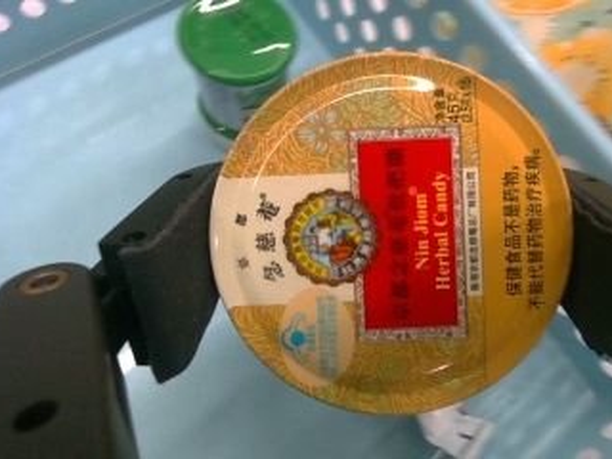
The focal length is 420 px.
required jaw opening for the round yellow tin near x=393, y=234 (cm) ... 6.3
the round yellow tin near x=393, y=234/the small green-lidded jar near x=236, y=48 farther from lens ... small green-lidded jar
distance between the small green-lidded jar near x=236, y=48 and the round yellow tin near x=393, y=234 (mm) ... 99
